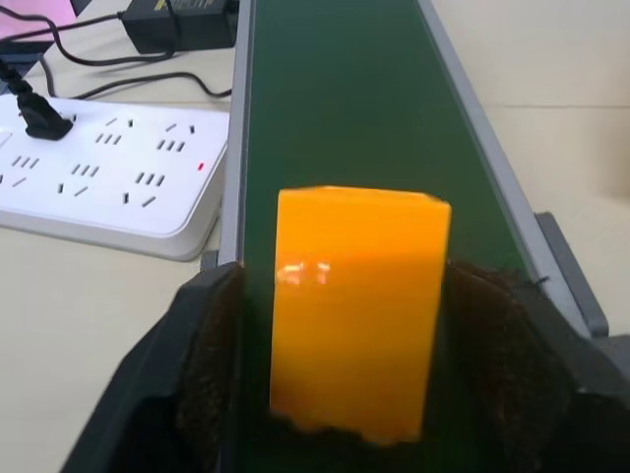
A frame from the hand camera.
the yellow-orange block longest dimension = 5.4 centimetres.
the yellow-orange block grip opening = 3.6 centimetres.
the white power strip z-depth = 23.7 centimetres.
